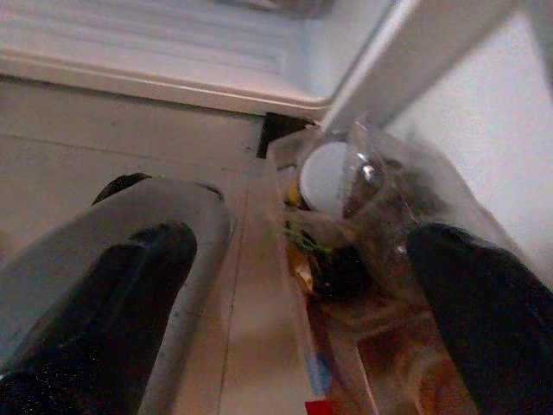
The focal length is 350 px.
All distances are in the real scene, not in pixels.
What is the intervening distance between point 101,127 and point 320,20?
0.330 m

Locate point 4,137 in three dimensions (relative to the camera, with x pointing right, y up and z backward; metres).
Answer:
(-0.378, 0.092, -0.485)

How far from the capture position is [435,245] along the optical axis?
0.089m

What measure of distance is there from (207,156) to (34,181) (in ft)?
0.794

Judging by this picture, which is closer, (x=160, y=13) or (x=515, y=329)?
(x=515, y=329)

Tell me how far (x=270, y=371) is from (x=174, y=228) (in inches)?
17.90

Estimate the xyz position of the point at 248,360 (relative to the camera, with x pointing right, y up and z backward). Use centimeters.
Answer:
(-3.9, -22.0, -48.8)

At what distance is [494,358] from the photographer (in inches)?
2.74

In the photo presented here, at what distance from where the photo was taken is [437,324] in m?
0.087

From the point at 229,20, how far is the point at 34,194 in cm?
35.4

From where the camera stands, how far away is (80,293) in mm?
64

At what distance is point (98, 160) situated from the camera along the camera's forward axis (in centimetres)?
48.8

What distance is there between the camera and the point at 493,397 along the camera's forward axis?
6.9 cm

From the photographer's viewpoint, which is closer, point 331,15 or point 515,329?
point 515,329

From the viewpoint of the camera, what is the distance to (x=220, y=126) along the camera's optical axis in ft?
1.635

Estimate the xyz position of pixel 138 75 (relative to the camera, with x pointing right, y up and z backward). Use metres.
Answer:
(-0.192, 0.178, -0.486)

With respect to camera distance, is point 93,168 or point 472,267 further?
point 93,168

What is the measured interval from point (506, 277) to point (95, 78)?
54.8 centimetres

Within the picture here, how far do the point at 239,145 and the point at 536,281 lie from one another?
455 mm

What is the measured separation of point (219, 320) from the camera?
0.492 m

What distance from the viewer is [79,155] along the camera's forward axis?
1.601ft
